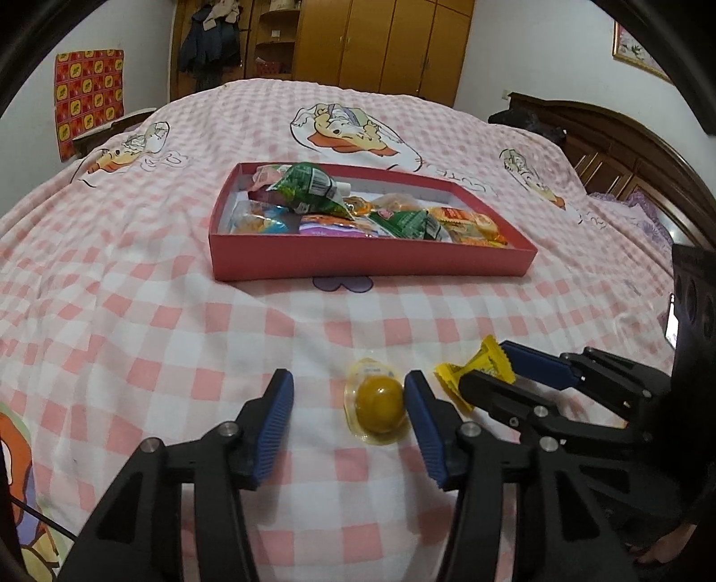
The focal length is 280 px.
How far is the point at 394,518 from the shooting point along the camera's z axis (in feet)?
0.288

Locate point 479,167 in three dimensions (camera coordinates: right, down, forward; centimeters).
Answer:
(31.8, -32.8, 53.7)

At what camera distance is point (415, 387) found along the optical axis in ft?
0.339

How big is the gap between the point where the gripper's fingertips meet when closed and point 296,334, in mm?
34

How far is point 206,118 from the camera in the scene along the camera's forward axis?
1.457 feet

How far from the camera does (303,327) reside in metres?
0.146

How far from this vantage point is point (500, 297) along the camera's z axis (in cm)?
19.9

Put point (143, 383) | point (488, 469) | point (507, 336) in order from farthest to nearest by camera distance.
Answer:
point (507, 336), point (143, 383), point (488, 469)

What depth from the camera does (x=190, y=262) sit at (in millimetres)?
154

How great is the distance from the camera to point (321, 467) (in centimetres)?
10.2

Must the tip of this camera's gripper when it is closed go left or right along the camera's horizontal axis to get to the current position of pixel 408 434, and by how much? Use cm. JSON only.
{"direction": "right", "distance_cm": 3.0}

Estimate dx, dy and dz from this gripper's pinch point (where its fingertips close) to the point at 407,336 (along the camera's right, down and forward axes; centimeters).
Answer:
(3.6, -1.7, 2.6)

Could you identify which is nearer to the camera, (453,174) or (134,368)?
(134,368)

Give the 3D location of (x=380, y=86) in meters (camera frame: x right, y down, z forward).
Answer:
(0.325, -2.067, 1.960)

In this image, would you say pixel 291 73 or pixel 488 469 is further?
pixel 291 73

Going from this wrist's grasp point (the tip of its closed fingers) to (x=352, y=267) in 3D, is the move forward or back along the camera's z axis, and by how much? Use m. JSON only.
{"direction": "forward", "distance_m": 0.046}

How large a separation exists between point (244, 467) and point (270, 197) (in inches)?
7.24

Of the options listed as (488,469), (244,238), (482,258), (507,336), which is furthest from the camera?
(482,258)

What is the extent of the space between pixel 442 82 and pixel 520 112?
165.1 centimetres

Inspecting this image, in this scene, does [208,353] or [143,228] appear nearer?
[208,353]

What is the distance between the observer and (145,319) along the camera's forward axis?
4.91 inches

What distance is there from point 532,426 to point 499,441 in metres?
0.034

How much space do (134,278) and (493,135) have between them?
0.957 metres

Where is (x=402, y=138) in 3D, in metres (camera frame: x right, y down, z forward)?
(0.134, -0.391, 0.547)

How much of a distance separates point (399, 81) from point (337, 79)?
1.965 feet

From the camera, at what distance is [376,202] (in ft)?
0.832

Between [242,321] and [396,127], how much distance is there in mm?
637
